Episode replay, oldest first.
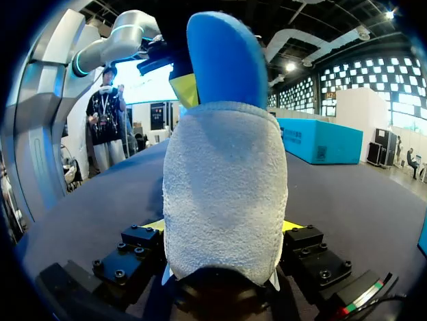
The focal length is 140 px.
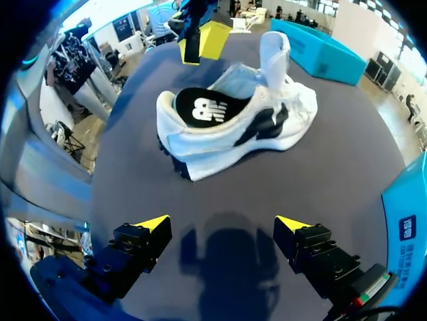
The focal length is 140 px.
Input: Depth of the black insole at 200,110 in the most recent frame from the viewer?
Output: 0.160 m.
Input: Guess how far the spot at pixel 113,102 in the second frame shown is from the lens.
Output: 1.278 m.
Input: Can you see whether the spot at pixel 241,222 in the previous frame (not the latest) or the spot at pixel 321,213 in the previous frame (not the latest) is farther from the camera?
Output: The spot at pixel 321,213 in the previous frame (not the latest).
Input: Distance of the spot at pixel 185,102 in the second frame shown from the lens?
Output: 0.149 m.
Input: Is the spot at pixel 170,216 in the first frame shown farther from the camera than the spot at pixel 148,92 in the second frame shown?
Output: No.
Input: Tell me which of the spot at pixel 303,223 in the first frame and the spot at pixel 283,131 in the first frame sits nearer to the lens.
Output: The spot at pixel 303,223 in the first frame.
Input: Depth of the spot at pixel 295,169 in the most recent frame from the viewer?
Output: 0.206 m.
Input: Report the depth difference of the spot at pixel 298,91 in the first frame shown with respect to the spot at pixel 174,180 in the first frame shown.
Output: 5.731 m.
